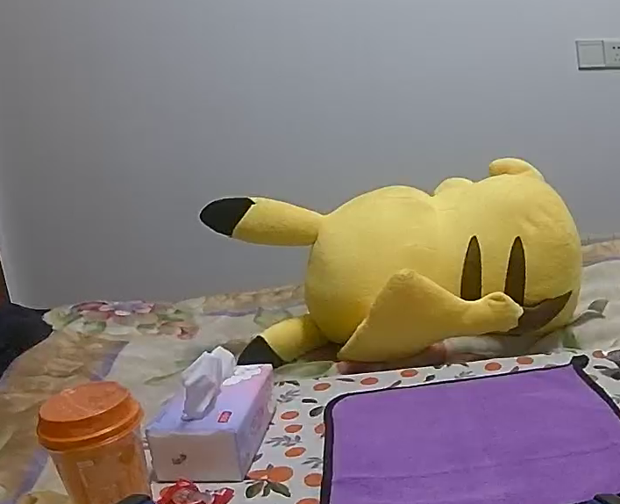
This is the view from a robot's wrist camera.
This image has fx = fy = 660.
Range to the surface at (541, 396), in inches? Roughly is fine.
Around 26 inches.
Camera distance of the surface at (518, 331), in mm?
I'd say 840 millimeters.
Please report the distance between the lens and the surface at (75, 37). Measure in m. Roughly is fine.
I'd estimate 1.93 meters.
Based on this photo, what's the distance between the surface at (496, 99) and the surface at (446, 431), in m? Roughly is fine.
~1.47 meters
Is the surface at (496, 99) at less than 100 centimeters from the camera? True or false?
False.
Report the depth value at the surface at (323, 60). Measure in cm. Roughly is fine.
Roughly 189 centimeters.
